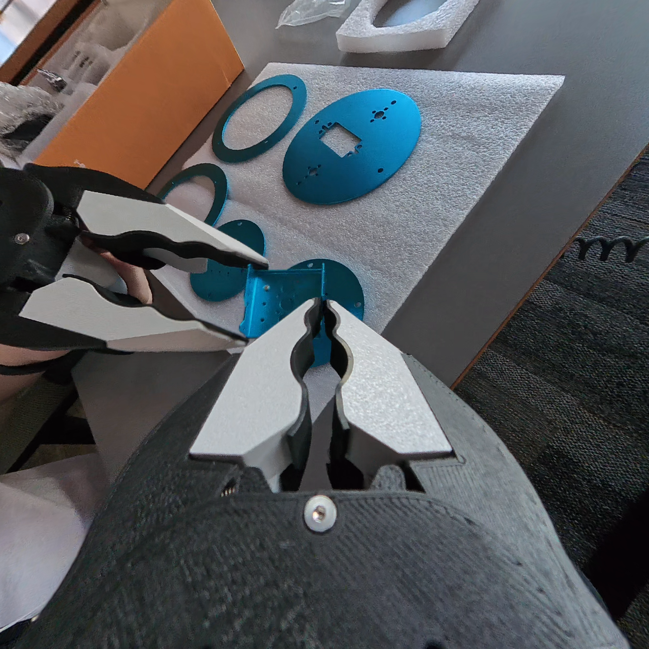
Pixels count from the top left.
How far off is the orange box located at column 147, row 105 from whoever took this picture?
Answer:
About 12.1 inches.
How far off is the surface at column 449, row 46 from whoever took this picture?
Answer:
About 8.9 inches.
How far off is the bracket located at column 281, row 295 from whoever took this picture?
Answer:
About 6.2 inches.
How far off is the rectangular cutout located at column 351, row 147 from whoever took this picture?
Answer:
About 8.9 inches.
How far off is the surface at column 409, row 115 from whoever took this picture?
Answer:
About 8.3 inches.
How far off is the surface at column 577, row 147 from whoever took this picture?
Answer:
About 6.3 inches.
